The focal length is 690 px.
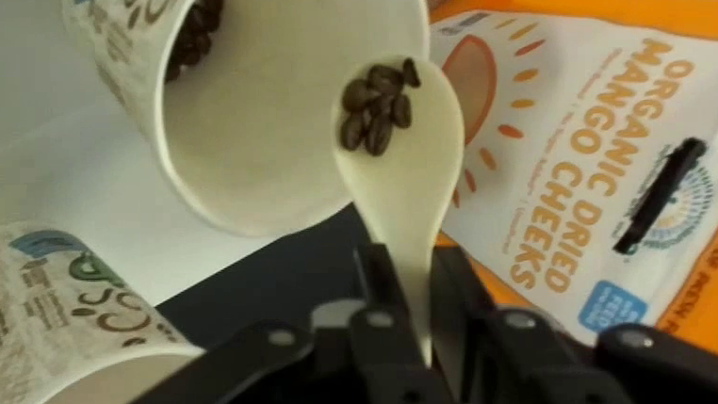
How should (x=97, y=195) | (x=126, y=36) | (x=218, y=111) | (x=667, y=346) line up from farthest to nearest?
1. (x=97, y=195)
2. (x=218, y=111)
3. (x=126, y=36)
4. (x=667, y=346)

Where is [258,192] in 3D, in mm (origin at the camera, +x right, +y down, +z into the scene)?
(-31, -3, 213)

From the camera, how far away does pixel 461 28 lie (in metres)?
0.333

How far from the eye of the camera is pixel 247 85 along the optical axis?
0.258 m

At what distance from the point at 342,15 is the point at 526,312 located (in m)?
0.123

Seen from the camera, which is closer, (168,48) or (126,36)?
(168,48)

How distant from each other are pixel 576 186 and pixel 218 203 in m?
0.144

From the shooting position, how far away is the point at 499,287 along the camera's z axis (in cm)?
30.1

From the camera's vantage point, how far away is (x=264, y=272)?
369 millimetres

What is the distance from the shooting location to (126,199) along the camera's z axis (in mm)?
296

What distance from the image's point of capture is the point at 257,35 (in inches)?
10.14

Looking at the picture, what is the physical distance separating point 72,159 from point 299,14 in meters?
0.113

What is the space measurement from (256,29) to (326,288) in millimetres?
189

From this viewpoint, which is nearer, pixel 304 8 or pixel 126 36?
pixel 126 36

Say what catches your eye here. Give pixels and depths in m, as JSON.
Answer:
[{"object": "cream spoon", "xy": [405, 179], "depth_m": 0.182}, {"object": "orange mango bag", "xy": [625, 125], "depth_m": 0.267}, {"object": "printed cup", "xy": [277, 125], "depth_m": 0.239}]

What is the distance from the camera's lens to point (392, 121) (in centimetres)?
18.8

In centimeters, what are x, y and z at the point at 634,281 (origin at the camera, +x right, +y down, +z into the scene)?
(9.7, 2.9, 25.9)

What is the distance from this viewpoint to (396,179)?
0.182 m
